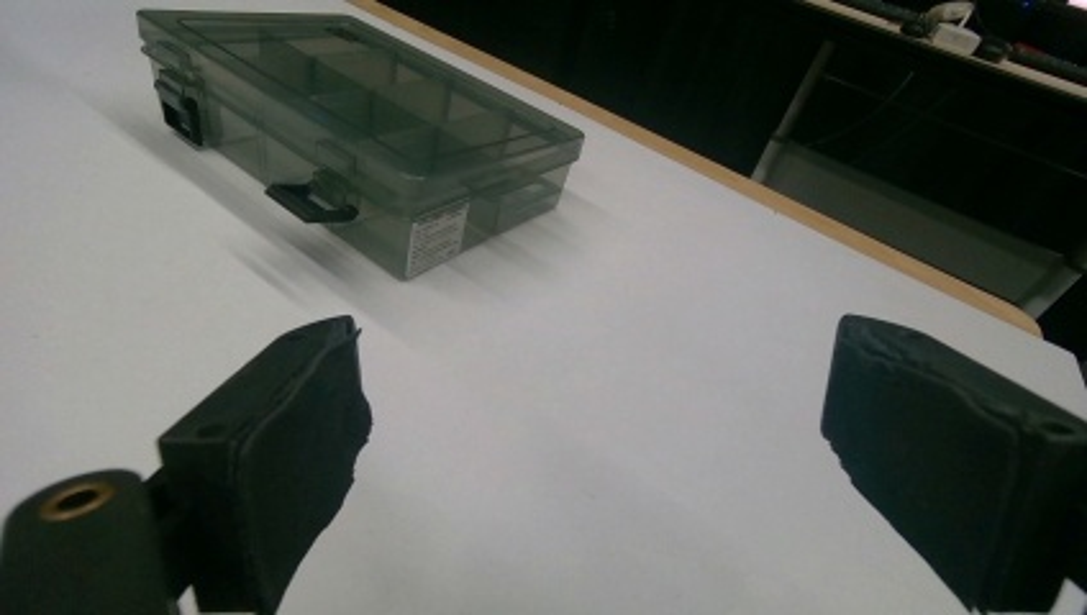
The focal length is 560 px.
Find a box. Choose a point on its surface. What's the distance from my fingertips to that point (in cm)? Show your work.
Where the fingertips would meet: at (586, 340), depth: about 11.2 cm
Box: at (321, 124), depth: about 23.0 cm
Forward = object depth - fingertip depth = 23.0 - 11.2 = 11.8 cm
Right of the fingertips: about -10.0 cm
Down from the fingertips: about -8.3 cm
Total distance = sqrt(forward^2 + right^2 + down^2) = sqrt(11.8^2 + (-10.0)^2 + (-8.3)^2) = 17.6 cm
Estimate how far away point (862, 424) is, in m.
0.082
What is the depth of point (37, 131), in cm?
26.6
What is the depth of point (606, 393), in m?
0.223
